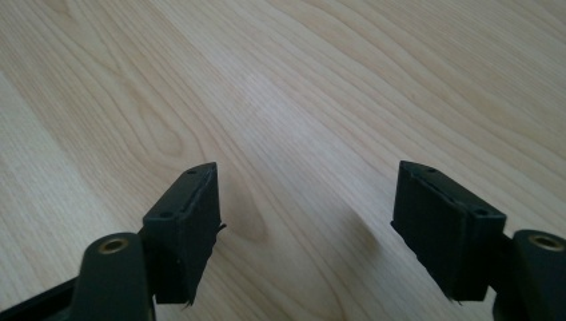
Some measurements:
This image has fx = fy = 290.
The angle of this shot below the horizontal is 64 deg.
